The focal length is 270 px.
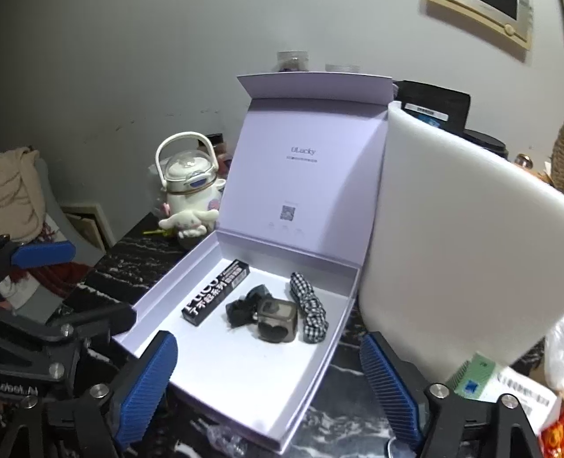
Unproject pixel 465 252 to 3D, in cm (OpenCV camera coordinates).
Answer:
(14.2, 1.4, 17.7)

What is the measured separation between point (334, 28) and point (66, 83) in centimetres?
84.4

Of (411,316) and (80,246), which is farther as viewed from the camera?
(80,246)

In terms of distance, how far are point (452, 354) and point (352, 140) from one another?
0.280 m

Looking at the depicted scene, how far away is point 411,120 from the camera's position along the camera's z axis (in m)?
0.195

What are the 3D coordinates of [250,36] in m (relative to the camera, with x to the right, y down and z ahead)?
(-0.059, -0.406, 0.464)

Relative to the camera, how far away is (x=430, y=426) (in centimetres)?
5.6

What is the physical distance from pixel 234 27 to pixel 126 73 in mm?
334

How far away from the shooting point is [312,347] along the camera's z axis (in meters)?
0.292

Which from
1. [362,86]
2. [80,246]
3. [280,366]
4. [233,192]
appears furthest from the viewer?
[80,246]

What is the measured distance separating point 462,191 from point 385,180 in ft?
0.395

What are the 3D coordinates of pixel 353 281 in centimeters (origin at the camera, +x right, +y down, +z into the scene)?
(9.0, 6.5, 33.4)

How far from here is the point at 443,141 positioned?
163 mm

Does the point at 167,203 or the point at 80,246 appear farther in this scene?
the point at 80,246

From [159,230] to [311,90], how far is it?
372mm

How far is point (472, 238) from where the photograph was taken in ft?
0.548

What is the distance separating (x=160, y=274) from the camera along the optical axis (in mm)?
412

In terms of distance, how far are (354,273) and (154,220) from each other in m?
0.447

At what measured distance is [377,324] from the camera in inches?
11.45

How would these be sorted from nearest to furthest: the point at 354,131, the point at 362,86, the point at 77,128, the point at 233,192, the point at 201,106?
the point at 362,86, the point at 354,131, the point at 233,192, the point at 201,106, the point at 77,128

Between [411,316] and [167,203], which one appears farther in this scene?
[167,203]

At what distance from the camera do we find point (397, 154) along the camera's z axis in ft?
0.792

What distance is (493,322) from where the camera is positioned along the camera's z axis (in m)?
0.163
